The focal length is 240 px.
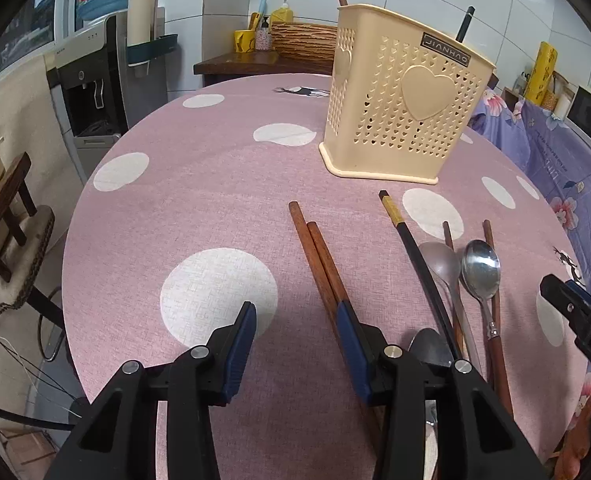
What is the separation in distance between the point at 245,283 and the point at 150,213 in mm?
101

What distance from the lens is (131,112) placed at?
570 mm

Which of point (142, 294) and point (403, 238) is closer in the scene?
point (142, 294)

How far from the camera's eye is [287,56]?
0.615 meters

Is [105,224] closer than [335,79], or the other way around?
[105,224]

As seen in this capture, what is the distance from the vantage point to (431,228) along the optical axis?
7.38 inches

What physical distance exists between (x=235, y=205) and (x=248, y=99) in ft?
0.841

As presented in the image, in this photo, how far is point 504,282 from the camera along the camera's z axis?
15.7 cm

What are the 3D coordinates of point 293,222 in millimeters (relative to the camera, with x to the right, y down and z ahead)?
(-2, -13, 174)

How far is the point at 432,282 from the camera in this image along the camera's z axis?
0.145m

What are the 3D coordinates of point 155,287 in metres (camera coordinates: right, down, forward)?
(-0.087, 0.029, 0.129)

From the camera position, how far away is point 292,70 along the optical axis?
1.861ft

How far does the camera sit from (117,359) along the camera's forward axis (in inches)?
3.81

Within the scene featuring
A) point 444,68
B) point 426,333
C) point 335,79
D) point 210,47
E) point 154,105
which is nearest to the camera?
point 426,333

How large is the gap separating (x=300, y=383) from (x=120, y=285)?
0.126 m

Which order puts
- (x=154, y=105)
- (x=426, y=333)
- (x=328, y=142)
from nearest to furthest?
(x=426, y=333) → (x=328, y=142) → (x=154, y=105)

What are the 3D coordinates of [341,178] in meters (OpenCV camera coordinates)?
(0.042, -0.056, 0.214)

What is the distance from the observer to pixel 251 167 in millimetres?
212

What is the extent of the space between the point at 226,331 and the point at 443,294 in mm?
144

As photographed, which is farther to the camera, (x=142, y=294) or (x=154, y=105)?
(x=154, y=105)

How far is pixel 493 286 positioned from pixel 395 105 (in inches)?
6.39

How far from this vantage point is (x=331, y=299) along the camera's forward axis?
0.135 metres

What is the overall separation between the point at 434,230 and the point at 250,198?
15.8cm
